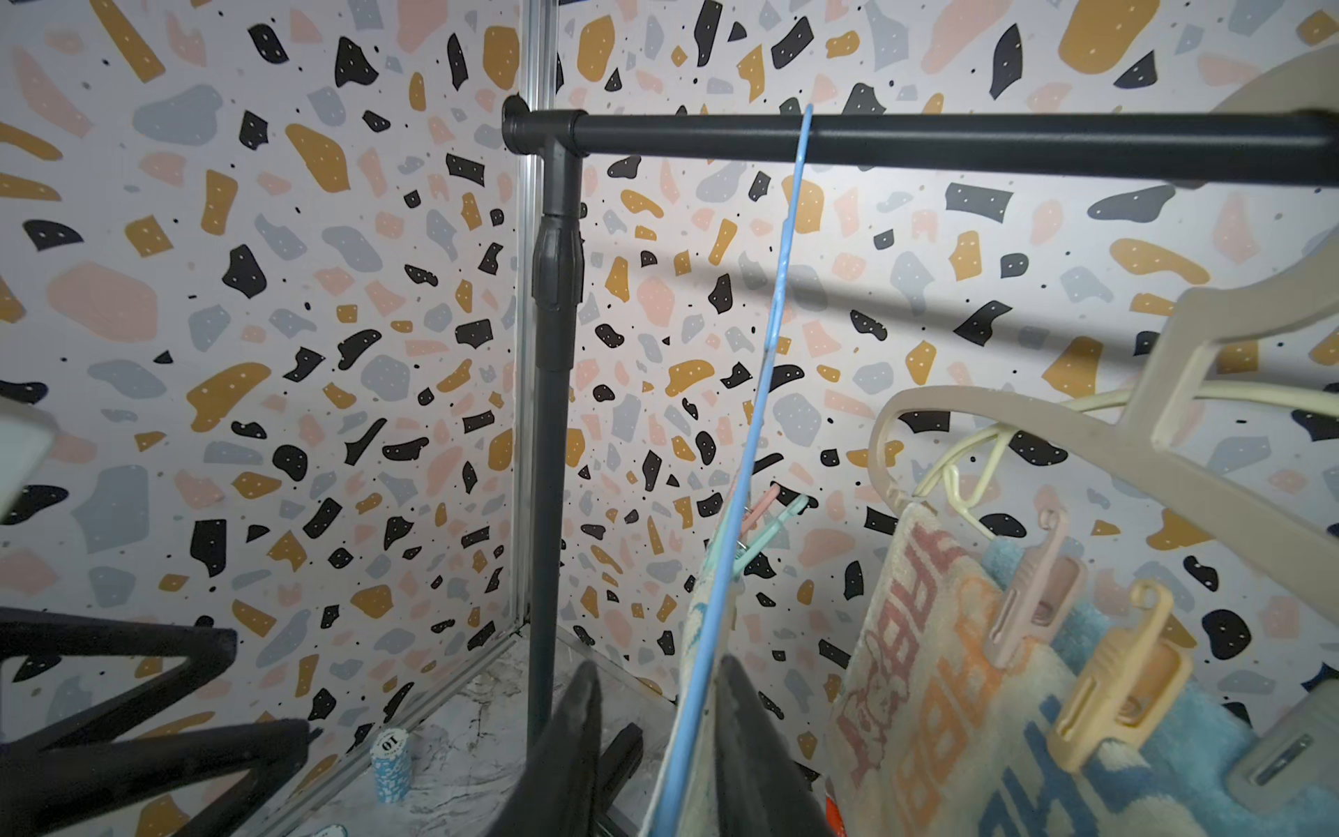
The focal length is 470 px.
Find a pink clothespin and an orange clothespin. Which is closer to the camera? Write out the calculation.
Pink clothespin: pixel (1048, 582), depth ≈ 22.3 cm
Orange clothespin: pixel (1137, 672), depth ≈ 16.6 cm
Compare the depths: 16.6 < 22.3
Answer: orange clothespin
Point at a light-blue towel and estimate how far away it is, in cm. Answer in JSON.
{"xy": [1201, 736], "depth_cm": 19.3}
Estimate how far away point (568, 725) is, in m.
0.07
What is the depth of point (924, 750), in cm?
26.8
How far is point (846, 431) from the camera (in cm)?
53.7
